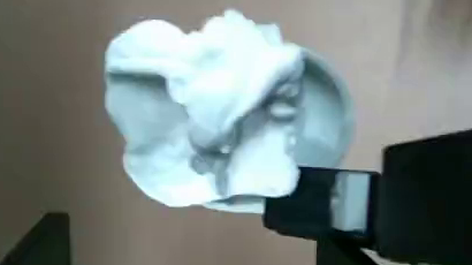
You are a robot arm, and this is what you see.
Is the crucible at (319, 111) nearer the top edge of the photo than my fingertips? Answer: yes
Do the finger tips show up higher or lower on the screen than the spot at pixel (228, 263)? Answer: higher
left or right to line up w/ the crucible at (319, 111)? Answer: right
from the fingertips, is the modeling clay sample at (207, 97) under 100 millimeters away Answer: yes
